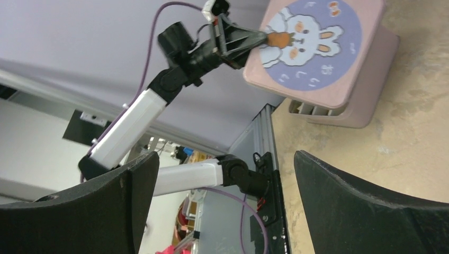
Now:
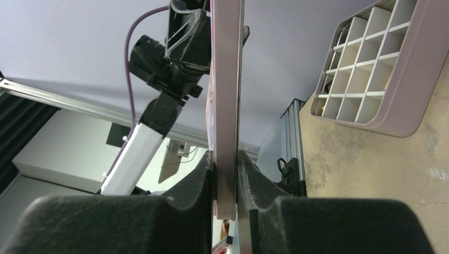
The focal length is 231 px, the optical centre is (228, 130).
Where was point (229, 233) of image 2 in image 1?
[195, 229]
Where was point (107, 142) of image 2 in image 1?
[64, 136]
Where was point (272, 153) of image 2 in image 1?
[245, 149]
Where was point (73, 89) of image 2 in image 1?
[44, 74]
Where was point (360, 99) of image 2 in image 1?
hidden
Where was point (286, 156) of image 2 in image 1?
[259, 151]
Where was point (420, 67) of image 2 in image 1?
[373, 79]
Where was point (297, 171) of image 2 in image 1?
[271, 163]
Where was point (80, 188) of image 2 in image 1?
[6, 193]
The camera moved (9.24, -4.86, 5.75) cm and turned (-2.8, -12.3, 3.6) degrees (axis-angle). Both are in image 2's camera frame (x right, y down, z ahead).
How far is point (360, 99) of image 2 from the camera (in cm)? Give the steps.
Match in image 1: hidden, so can't triangulate
Depth ≈ 32.9 cm
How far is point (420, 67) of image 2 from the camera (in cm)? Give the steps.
Match in image 1: (373, 79)
Lens distortion: small
Without the rotation = (373, 79) rotated by (2.8, 12.3, -3.6) degrees = (452, 44)
Disparity in x = 452 - 420 = 32 px
Pixels from centre = 452 - 228 = 224 px
Depth = (focal length * move right - pixels from centre * move ahead) / disparity = (231 * 9.24 - 224 * 5.75) / 32 = (2134.44 - 1288) / 32 = 846.44 / 32 = 26.5 cm
